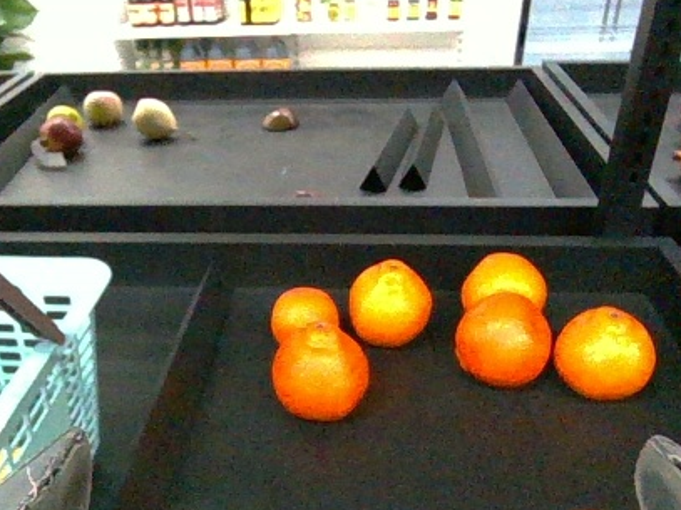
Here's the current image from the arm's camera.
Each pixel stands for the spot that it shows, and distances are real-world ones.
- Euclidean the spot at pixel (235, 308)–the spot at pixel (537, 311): 15 in
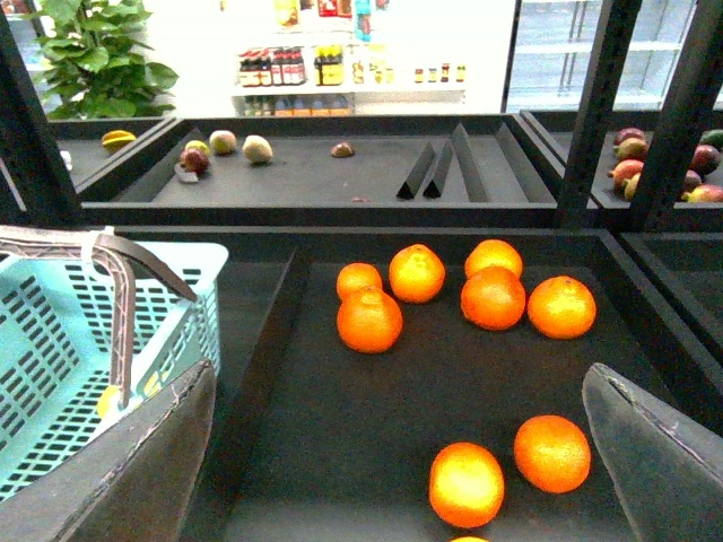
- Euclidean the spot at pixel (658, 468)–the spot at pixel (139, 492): 3 in
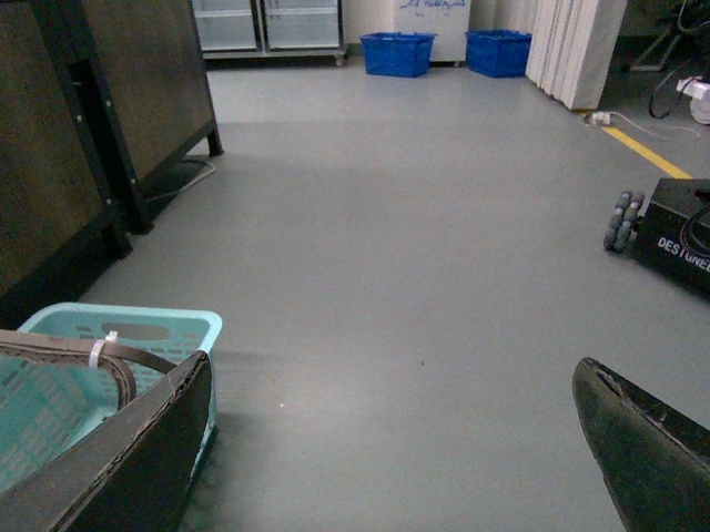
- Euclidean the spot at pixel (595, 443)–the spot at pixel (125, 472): 4 in
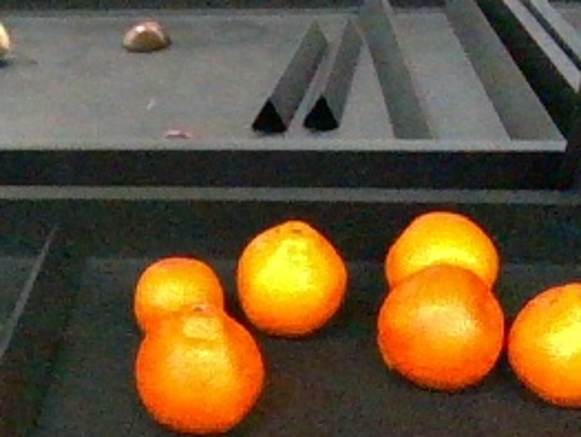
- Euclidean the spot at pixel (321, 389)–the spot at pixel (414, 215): 9 in
